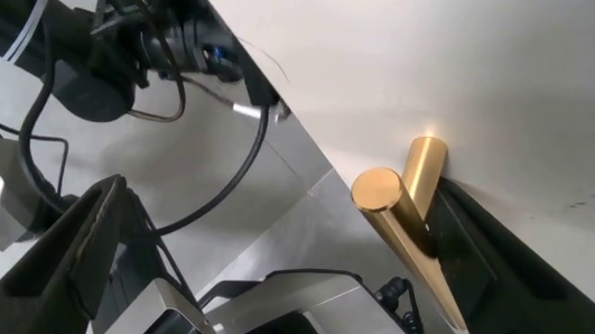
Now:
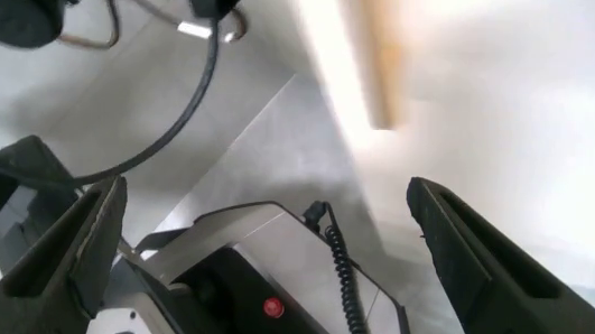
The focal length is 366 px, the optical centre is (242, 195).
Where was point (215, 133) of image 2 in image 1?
[294, 179]
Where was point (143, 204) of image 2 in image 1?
[217, 241]
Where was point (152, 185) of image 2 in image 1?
[227, 225]
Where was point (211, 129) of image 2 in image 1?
[290, 175]
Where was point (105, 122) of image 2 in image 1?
[187, 171]
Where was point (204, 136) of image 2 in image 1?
[283, 182]
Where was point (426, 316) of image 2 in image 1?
out of view
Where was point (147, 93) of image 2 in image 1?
[229, 145]
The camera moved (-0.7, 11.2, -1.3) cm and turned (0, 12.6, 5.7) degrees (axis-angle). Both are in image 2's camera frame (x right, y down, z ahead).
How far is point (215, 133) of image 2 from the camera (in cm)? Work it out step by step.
In image 1: (294, 179)
Lens distortion: small
With the camera's turn undone = (294, 179) rotated by (0, -12.6, -5.7) degrees = (211, 178)
Parallax in y = 178 - 133 = 45 px
Pixels from centre = 178 - 195 = -17 px
Depth = (focal length * move down - pixels from centre * move ahead) / parallax = (366 * 11.2 - (-17) * (-1.3)) / 45 = (4099.2 - 22.1) / 45 = 4077.1 / 45 = 90.6 cm
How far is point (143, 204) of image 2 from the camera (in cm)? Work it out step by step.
In image 1: (217, 241)
Lens distortion: small
With the camera's turn undone = (217, 241) rotated by (0, -12.6, -5.7) degrees = (139, 249)
Parallax in y = 249 - 204 = 45 px
Pixels from centre = 249 - 195 = 54 px
Depth = (focal length * move down - pixels from centre * move ahead) / parallax = (366 * 11.2 - 54 * (-1.3)) / 45 = (4099.2 - (-70.2)) / 45 = 4169.4 / 45 = 92.7 cm
